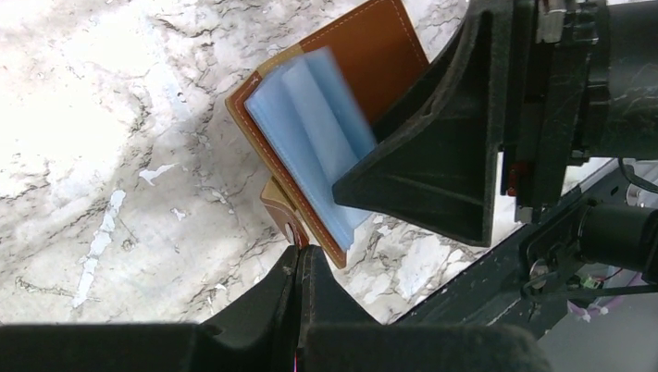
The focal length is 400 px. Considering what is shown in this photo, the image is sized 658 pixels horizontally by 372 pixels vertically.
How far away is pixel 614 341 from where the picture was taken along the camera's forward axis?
0.49 meters

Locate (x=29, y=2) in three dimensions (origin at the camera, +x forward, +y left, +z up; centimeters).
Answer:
(17.8, 13.4, 8.2)

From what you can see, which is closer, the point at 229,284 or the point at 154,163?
the point at 154,163

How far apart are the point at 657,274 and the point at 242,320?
39.7 centimetres

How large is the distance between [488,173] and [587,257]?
33.5cm

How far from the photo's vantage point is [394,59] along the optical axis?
21.1 cm

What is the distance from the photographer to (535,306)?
1.292 ft

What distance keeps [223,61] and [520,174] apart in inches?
6.39

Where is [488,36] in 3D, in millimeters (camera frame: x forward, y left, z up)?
(129, -50, 47)

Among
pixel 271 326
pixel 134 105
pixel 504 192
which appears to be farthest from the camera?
pixel 134 105

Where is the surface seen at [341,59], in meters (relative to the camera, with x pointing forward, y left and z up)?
(0.203, -0.006, 0.063)

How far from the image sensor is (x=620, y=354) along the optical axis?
510mm

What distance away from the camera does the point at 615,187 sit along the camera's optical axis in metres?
0.45

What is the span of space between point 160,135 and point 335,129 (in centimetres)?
9.3

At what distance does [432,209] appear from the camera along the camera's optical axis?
0.18 metres

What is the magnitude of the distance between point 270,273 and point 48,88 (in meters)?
0.15

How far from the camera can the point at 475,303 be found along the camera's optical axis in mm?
356

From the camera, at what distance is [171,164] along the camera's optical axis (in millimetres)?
215

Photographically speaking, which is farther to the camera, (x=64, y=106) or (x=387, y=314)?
(x=387, y=314)

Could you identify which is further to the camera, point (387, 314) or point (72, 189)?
point (387, 314)

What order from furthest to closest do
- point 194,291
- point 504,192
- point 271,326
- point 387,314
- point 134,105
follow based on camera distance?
point 387,314, point 194,291, point 134,105, point 504,192, point 271,326

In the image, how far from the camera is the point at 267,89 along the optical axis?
180 millimetres
